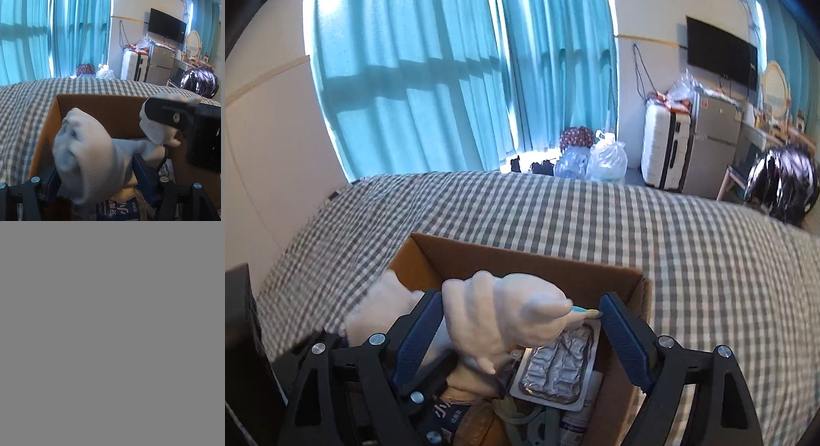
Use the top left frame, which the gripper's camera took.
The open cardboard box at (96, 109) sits 18 cm from the camera.
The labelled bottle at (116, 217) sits 9 cm from the camera.
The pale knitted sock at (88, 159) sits 7 cm from the camera.
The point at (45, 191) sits 6 cm from the camera.
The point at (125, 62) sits 168 cm from the camera.
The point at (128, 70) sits 161 cm from the camera.
